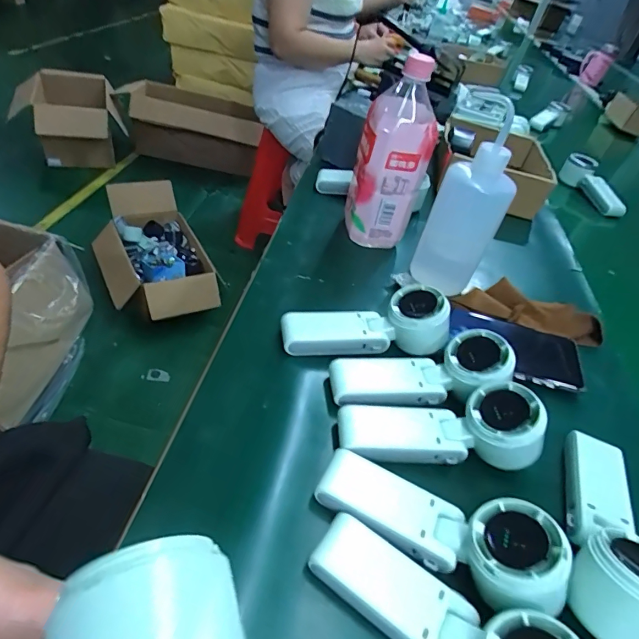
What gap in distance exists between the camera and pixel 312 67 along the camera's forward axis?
4.119ft

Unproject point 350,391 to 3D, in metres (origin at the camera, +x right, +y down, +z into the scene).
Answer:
(0.027, 0.062, 0.373)

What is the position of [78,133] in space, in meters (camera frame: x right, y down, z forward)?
(-1.020, -0.789, 1.824)

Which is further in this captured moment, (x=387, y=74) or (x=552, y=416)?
(x=387, y=74)

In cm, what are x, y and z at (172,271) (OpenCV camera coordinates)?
(-44.7, -14.6, 130.9)

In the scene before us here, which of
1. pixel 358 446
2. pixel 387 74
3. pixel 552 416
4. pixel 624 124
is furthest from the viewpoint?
pixel 624 124

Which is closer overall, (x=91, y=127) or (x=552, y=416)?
(x=552, y=416)

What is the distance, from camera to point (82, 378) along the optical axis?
1139mm

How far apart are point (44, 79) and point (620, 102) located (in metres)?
2.238

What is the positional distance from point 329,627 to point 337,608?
0.46 inches

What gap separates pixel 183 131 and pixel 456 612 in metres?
2.152

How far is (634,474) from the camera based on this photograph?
0.392 metres

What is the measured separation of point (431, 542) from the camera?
28.7cm

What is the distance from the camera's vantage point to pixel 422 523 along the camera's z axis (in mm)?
296

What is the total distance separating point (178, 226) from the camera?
1485 mm

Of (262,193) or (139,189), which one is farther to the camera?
(262,193)

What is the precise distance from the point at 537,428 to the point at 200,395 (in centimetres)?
27.2

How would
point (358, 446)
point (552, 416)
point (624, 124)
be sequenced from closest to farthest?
point (358, 446), point (552, 416), point (624, 124)

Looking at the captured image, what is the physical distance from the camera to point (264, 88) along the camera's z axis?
4.415 feet

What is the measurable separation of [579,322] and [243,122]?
1.814 metres

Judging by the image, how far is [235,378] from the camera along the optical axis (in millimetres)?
388

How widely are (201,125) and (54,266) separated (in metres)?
1.266

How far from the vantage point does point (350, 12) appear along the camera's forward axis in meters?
1.231
